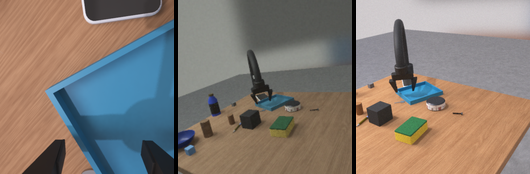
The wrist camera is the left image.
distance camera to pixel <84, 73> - 0.145 m
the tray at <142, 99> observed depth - 0.168 m
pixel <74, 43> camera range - 0.161 m
